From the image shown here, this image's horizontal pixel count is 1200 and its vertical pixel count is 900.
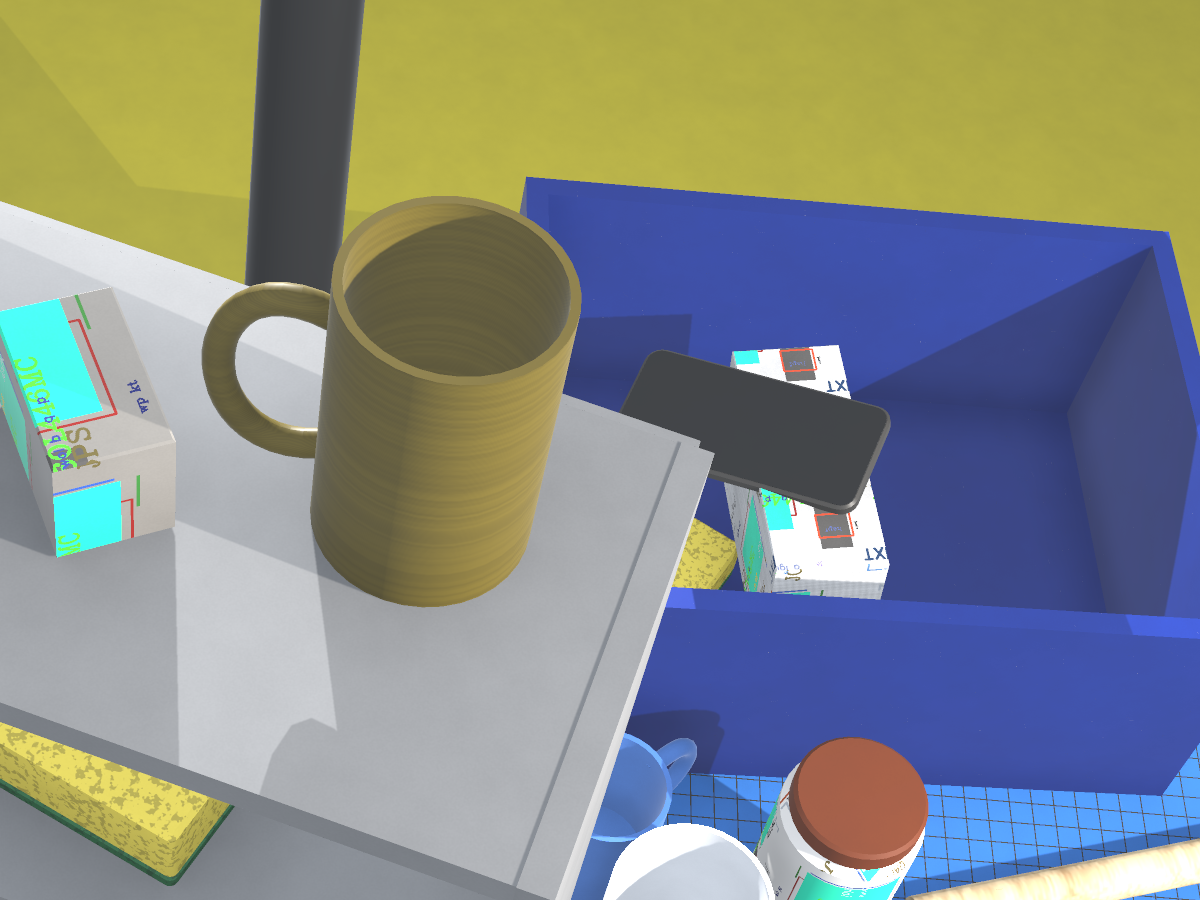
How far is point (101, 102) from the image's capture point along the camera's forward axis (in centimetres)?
285.5

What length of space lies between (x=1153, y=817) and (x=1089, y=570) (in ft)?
0.571

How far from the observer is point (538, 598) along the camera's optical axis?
28.26 inches

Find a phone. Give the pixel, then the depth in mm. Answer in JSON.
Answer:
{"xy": [764, 428], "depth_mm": 1302}

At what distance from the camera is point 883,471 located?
4.825 feet

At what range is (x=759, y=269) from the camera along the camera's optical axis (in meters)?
1.401

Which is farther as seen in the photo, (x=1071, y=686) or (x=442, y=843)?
(x=1071, y=686)

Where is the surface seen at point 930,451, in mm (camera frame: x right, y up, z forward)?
(216, -1, 1487)

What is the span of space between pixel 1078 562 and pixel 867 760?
32.7 centimetres

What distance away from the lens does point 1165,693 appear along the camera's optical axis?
49.67 inches

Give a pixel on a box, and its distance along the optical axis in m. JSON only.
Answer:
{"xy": [86, 421], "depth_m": 0.676}

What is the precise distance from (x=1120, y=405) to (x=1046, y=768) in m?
0.247

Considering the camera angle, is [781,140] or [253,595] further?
[781,140]

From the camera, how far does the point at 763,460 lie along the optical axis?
1290mm

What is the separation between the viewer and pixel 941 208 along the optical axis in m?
2.974

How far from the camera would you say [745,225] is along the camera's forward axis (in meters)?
1.369

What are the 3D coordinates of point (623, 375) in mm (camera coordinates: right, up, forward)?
(15, 48, 1479)

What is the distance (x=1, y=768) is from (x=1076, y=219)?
94.74 inches

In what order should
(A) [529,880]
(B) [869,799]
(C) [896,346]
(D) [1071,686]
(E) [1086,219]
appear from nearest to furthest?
(A) [529,880]
(B) [869,799]
(D) [1071,686]
(C) [896,346]
(E) [1086,219]
